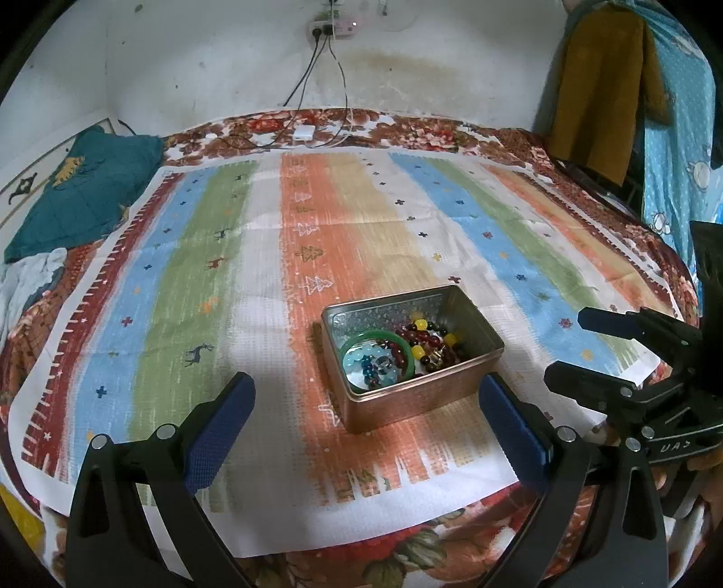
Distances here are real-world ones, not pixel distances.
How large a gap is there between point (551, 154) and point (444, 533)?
144.7cm

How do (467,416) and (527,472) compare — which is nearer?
(527,472)

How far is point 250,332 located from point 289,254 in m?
0.148

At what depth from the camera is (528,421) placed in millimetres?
71

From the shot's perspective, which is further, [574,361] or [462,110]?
[462,110]

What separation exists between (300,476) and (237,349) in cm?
14.4

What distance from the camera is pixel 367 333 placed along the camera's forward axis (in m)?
0.278

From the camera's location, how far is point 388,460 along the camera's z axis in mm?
203

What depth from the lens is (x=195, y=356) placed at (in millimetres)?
249

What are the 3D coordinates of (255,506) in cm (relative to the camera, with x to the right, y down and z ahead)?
(-8.6, 16.1, 15.9)

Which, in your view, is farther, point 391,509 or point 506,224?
point 506,224

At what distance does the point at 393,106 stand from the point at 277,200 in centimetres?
82.7

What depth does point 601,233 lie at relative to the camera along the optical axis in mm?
627

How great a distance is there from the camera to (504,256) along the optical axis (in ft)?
1.463

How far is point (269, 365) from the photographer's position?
0.259 metres

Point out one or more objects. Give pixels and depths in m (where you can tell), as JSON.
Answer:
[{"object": "teal pillow", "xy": [76, 199]}, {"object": "striped cloth", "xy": [180, 289], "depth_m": 0.319}, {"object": "green bangle", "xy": [360, 338]}, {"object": "metal tin", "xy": [417, 398], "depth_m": 0.208}, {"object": "wall socket", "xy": [332, 30]}]

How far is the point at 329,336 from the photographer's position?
8.48 inches

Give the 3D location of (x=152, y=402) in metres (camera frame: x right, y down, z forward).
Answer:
(-0.215, 0.104, 0.204)
